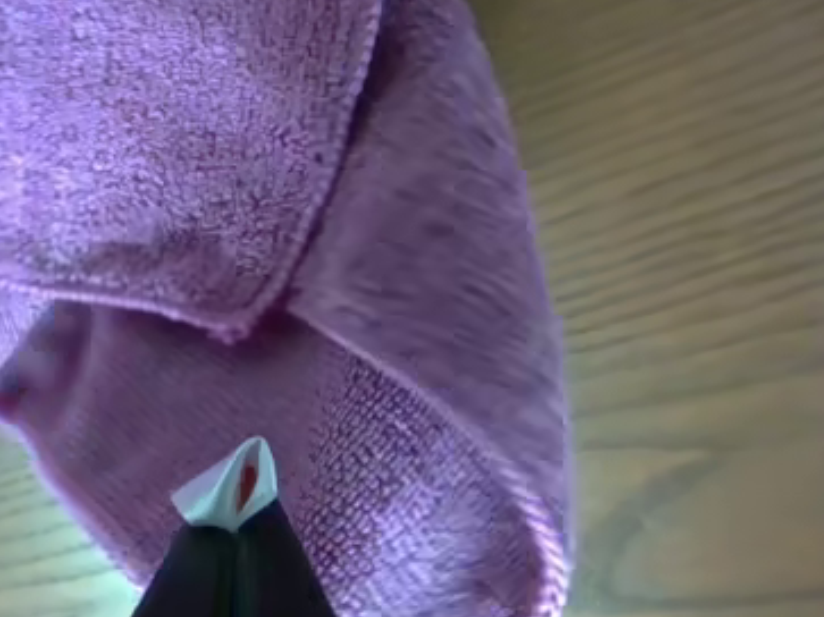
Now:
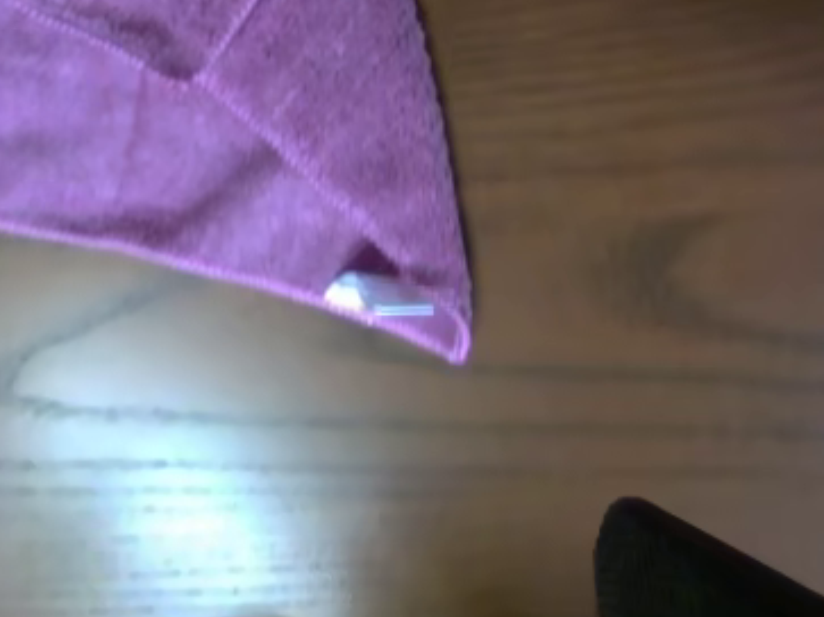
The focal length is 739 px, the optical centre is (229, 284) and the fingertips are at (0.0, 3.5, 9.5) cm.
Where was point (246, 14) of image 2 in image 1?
[323, 198]
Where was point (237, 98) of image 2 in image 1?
[328, 311]
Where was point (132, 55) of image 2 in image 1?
[161, 303]
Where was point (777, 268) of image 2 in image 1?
out of view
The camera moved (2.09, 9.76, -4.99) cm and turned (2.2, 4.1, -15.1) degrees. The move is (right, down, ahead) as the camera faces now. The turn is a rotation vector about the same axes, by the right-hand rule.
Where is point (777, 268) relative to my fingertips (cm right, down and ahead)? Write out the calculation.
In image 1: out of view, so can't triangulate
Estimated depth ≈ 24.1 cm
Right of the camera ≈ 18.1 cm
Down from the camera ≈ -0.5 cm
Offset = (right, down, depth) − fingertips = (18.1, -0.5, 24.1) − (0.0, 3.5, 9.5) = (18.1, -4.0, 14.6) cm
Is that point where the fingertips would close? no
